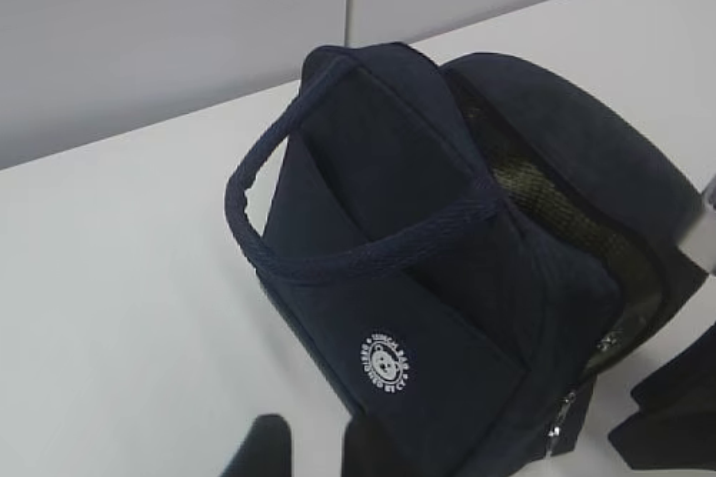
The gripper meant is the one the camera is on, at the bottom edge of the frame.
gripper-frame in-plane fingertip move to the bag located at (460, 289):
Right: 65mm, down: 41mm.
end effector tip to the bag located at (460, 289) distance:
199mm.
